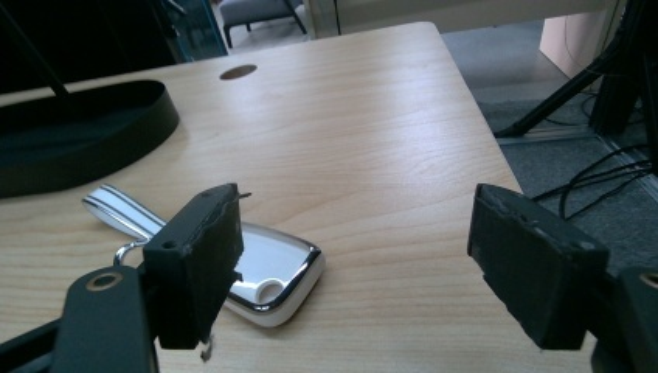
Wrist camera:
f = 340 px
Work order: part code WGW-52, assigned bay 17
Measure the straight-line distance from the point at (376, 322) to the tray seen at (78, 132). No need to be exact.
383 millimetres
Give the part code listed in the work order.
The part code is WGW-52.
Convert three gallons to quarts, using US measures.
12 quarts
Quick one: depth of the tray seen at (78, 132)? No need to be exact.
360 millimetres
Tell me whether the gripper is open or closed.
The gripper is open.
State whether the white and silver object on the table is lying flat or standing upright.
lying flat
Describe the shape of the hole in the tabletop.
round
